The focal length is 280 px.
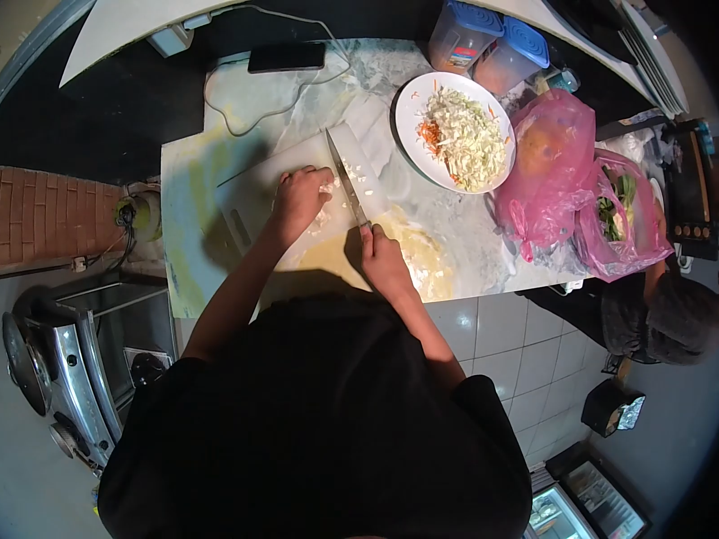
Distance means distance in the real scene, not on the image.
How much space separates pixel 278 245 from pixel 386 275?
0.16 m

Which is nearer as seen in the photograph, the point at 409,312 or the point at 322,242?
the point at 409,312

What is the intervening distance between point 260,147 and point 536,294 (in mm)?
1439

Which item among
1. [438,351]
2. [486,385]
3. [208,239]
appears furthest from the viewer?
[208,239]

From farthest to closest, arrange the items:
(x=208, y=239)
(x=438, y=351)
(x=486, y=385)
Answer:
(x=208, y=239)
(x=438, y=351)
(x=486, y=385)

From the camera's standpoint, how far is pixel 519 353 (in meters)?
1.63

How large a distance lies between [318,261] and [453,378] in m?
0.31

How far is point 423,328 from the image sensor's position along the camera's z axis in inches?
15.88

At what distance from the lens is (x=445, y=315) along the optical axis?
1.52 m

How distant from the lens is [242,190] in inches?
18.93

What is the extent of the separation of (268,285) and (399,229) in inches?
11.08

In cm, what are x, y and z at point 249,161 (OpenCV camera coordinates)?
(-20.8, -21.1, 47.7)

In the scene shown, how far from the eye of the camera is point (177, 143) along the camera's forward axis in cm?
45.8

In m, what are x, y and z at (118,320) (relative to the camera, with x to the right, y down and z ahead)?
(-1.517, 0.333, 1.241)

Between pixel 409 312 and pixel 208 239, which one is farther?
pixel 208 239

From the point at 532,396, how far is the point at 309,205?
222.3cm

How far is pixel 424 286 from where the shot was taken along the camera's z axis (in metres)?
0.54

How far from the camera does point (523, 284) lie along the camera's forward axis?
0.56m

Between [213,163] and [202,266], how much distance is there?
0.704 ft

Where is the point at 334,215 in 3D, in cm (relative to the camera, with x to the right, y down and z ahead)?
(-4.5, -10.0, 50.2)

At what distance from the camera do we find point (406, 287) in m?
0.41

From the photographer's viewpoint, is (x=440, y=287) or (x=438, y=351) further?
(x=440, y=287)

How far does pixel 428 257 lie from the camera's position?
0.53 meters
